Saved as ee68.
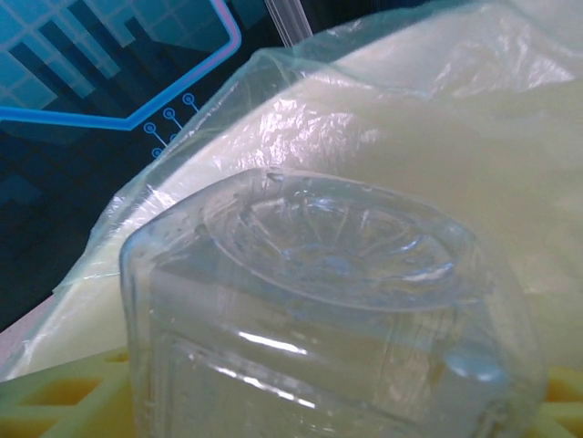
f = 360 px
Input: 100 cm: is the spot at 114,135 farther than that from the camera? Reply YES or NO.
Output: NO
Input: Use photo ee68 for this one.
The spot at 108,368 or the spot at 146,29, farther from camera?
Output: the spot at 146,29
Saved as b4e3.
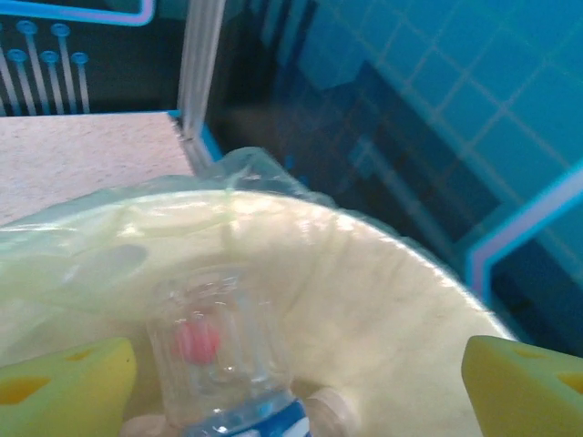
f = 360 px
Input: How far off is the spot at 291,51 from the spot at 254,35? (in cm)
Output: 9.1 cm
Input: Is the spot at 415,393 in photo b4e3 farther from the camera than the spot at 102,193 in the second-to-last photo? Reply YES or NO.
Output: NO
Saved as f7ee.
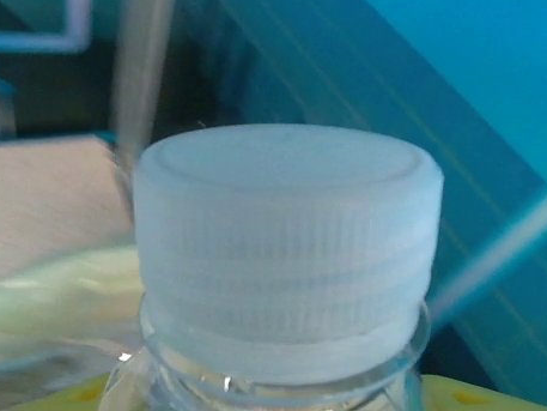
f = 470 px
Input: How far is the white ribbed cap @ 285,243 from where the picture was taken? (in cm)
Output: 6.6 cm
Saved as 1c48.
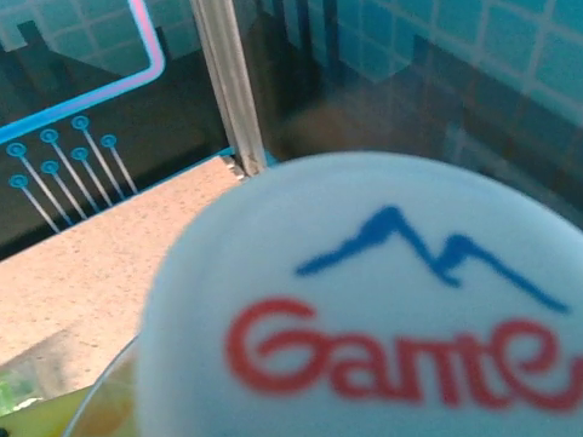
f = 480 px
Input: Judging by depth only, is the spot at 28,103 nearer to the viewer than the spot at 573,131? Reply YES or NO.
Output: NO
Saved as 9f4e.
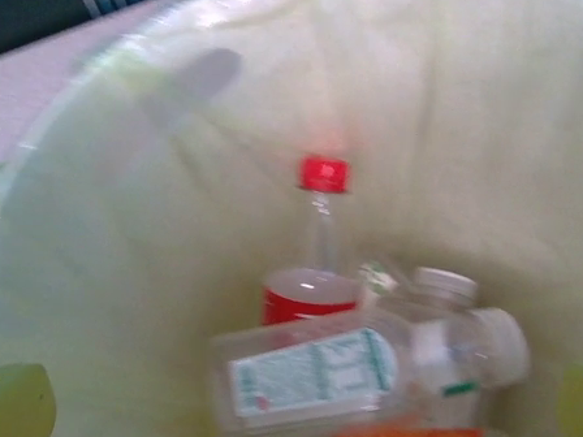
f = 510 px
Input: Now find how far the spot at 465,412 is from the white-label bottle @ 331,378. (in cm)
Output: 8.1 cm
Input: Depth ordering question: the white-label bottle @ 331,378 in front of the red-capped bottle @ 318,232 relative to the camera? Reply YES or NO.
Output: YES
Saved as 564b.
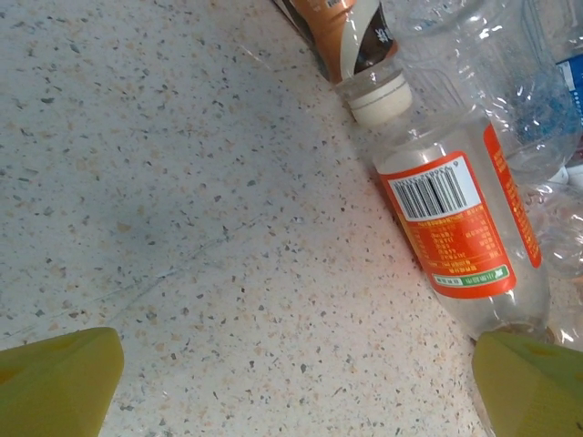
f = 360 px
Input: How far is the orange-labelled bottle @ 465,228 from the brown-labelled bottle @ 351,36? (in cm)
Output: 10.5 cm
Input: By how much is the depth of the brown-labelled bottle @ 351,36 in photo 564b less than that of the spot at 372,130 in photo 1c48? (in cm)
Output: 25.2 cm
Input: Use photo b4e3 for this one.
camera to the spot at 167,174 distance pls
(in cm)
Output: 54.6 cm
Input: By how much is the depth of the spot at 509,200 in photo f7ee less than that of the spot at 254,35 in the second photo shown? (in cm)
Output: 20.8 cm
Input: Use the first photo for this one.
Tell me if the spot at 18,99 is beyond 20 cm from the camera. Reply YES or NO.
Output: YES
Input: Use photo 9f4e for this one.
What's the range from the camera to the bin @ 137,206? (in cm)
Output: 24.0 cm
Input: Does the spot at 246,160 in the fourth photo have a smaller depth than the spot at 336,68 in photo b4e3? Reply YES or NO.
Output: NO
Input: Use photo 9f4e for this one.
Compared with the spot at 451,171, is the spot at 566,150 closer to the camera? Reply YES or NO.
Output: YES
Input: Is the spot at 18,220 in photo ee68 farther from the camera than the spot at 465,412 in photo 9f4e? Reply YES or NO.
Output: YES
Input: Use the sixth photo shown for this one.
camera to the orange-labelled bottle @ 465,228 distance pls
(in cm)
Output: 16.3 cm
